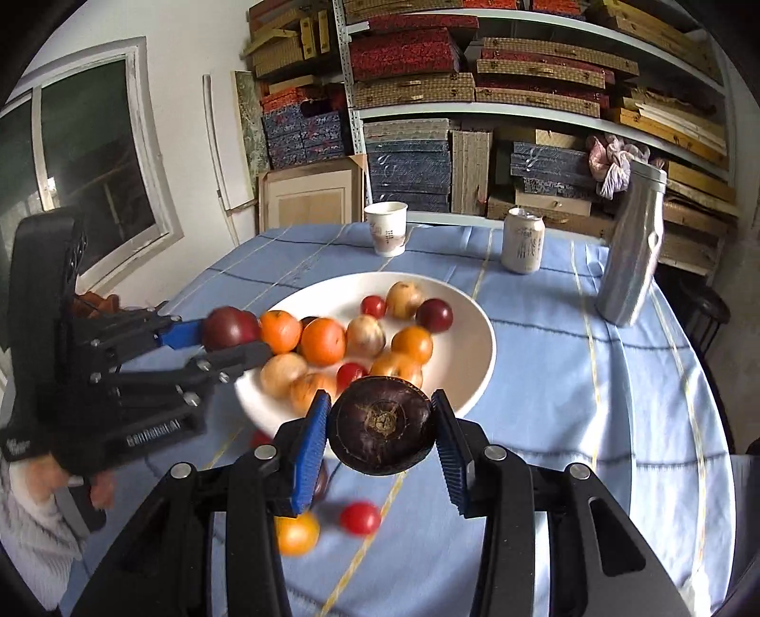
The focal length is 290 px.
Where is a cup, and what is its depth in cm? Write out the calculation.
Location: (388, 227)
Endpoints: (369, 229), (406, 229)
Size in the image = 406 - 369 = 37 px
Actual size ≈ 6.2 cm
Depth = focal length · actual size / size in the image = 290 · 6.2 / 37 = 48.6 cm
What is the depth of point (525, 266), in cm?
40.0
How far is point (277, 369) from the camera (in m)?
0.252
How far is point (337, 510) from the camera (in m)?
0.182
